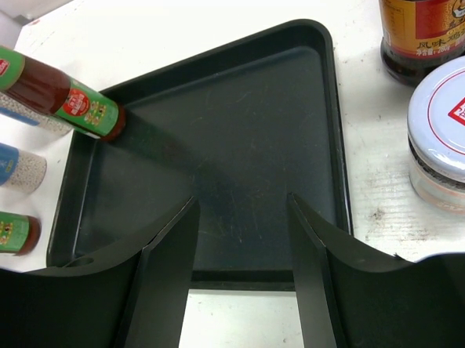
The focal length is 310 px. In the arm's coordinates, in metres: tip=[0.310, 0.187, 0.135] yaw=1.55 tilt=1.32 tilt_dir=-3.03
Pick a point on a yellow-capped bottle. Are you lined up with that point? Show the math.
Yellow-capped bottle: pixel (74, 103)
Going straight down, the gripper lands at: (315, 239)
Error right in the image ≈ -0.218 m
Error up in the image ≈ 0.147 m
Image right, in the arm's axes = (cos(yaw), sin(yaw)) = (cos(1.55), sin(1.55)) = (0.021, 1.000)
Image up, in the arm's axes = (-sin(yaw), cos(yaw)) = (-1.000, 0.021)
Move = error right × image right + error up × image up = -0.218 × (0.021, 1.000) + 0.147 × (-1.000, 0.021) = (-0.152, -0.215) m
Target = tip + move = (0.310, 0.187) + (-0.152, -0.215) = (0.158, -0.028) m
Distance to move = √((-0.152)² + (-0.215)²) = 0.263 m
Lined up (within 0.02 m)? 0.263 ≥ 0.02, so no
